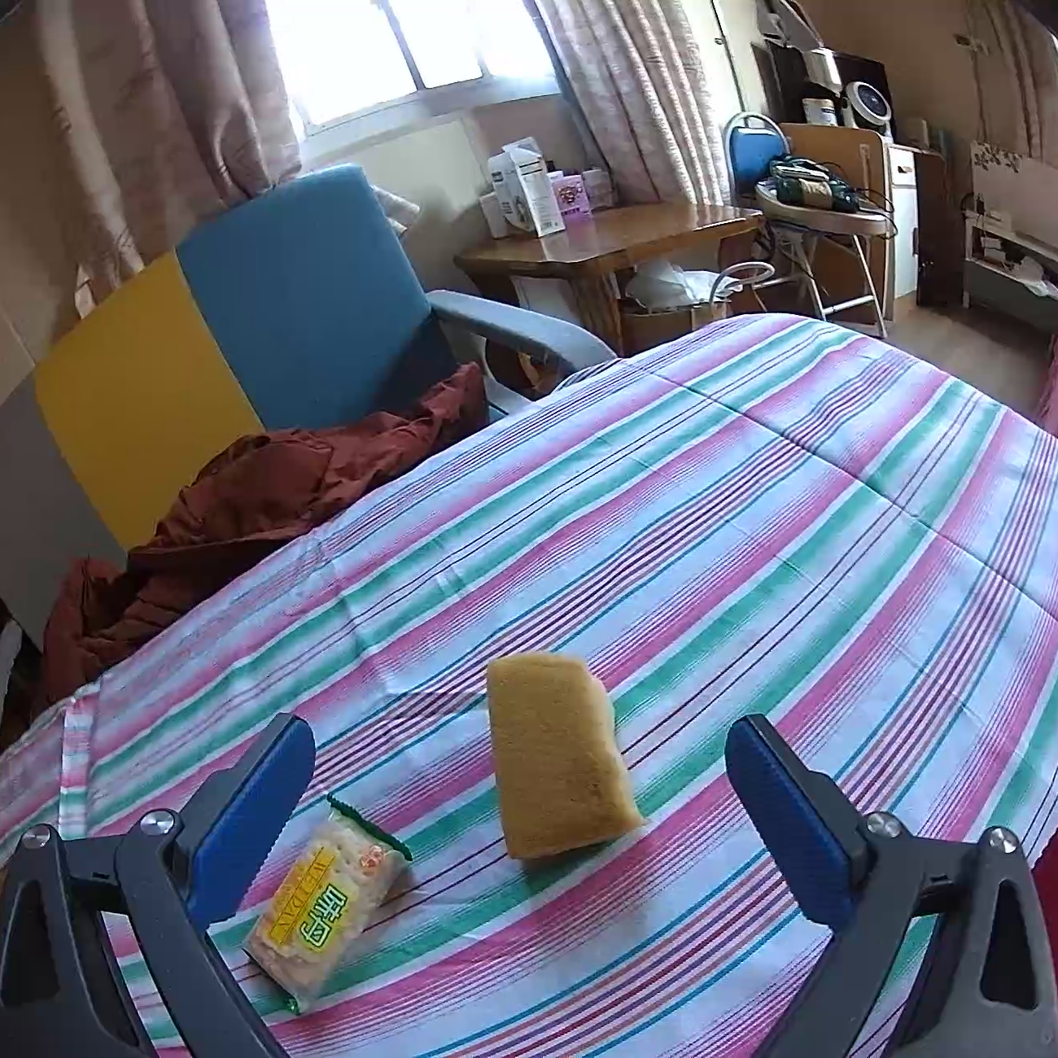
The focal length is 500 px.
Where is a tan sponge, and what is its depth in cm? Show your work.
Position in the image: (559, 774)
Opposite edges: (494, 766), (616, 735)
Size in pixels = sqrt((616 - 494)^2 + (766 - 735)^2) = 126 px
Real size: about 4.8 cm
Distance = focal length * real size / size in pixels = 500 * 4.8 / 126 = 19.0 cm
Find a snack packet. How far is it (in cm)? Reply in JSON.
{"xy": [323, 912], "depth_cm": 17.4}
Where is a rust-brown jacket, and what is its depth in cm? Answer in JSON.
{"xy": [270, 497], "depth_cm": 48.0}
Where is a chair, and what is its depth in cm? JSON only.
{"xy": [303, 302], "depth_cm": 73.1}
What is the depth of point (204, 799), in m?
0.07
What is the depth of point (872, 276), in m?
1.23
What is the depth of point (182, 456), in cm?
74.2
